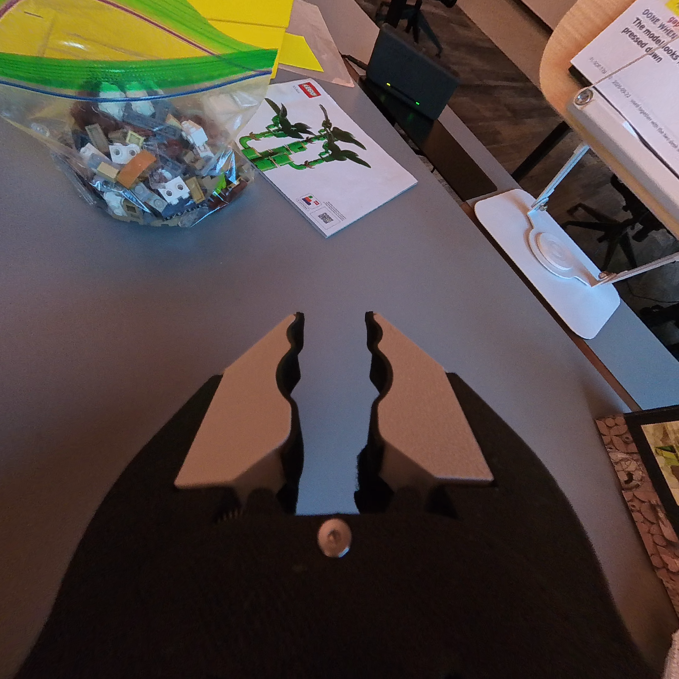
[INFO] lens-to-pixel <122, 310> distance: 18.4 cm.
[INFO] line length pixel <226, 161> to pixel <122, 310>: 13.1 cm.
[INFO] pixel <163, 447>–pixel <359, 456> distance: 15.0 cm.
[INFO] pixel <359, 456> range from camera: 19.8 cm.
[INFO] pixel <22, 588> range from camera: 12.4 cm.
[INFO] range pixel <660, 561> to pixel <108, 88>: 50.3 cm.
